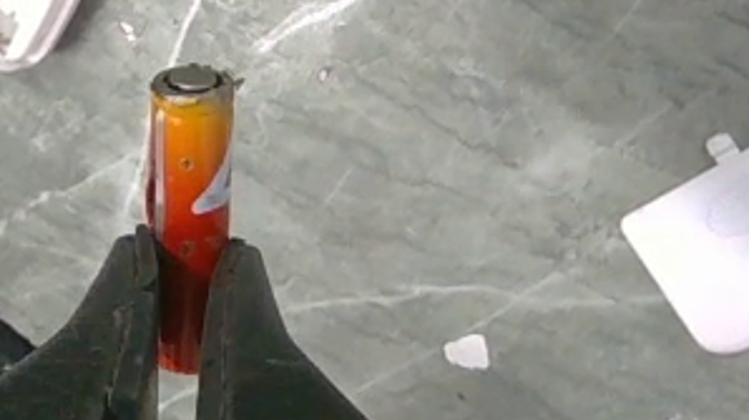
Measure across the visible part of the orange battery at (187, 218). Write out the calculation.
True size: about 1.0 cm
Edges: (149, 217), (229, 221)
Size in the image = sqrt((229 - 149)^2 + (221 - 217)^2) = 80 px
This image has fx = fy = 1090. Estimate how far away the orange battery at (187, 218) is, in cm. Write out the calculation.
Depth = focal length * true size / size in the image = 1090 * 1.0 / 80 = 13.6 cm
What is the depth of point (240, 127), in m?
0.244
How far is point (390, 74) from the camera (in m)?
0.228
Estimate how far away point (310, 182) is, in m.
0.242
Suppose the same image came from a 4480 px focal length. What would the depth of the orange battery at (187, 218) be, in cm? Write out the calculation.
Depth = focal length * true size / size in the image = 4480 * 1.0 / 80 = 56.0 cm
